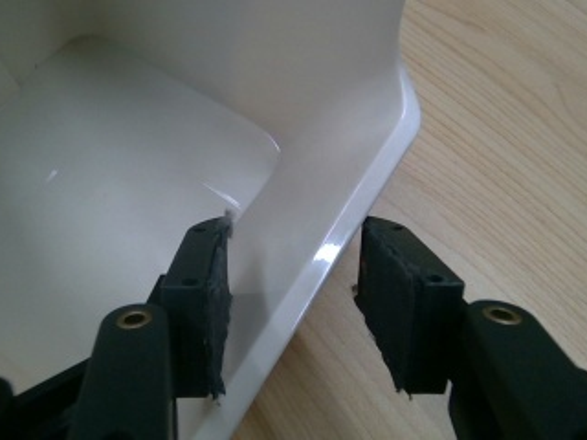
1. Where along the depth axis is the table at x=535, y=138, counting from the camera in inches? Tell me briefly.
7.2 in, roughly.
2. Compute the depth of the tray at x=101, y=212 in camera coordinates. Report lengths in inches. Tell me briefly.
Looks like 6.2 in.
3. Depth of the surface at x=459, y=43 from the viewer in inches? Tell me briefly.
Estimated at 8.2 in.
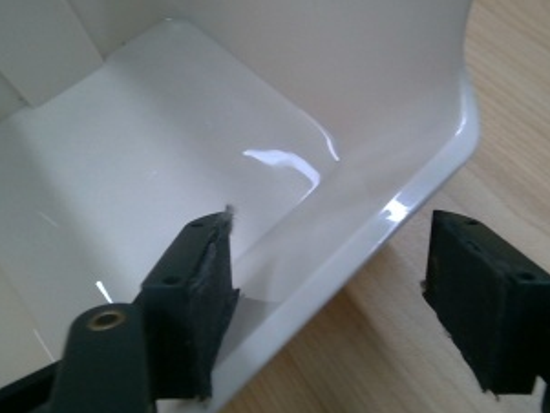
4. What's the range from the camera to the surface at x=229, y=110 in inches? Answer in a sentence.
I'd say 7.1 in.
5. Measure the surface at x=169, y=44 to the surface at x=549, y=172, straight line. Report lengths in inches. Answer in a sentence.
It's about 7.1 in.
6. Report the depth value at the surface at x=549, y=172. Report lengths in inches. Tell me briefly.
Somewhere near 5.8 in.
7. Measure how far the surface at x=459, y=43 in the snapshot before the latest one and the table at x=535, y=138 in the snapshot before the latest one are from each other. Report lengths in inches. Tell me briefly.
Roughly 2.5 in.
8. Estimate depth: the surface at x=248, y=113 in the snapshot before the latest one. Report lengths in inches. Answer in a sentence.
It's roughly 7.0 in from the lens.
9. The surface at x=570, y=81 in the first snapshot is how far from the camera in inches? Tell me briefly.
7.9 in.
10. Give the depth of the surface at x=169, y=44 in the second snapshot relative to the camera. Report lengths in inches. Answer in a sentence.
The camera is 7.9 in from the surface at x=169, y=44 in the second snapshot.
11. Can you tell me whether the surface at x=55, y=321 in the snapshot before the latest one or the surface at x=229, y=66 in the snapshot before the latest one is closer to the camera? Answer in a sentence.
I'd say the surface at x=55, y=321 in the snapshot before the latest one.
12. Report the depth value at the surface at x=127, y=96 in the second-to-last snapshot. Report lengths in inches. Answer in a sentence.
It's roughly 7.1 in from the lens.
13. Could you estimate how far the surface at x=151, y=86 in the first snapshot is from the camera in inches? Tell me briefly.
Close to 7.2 in.
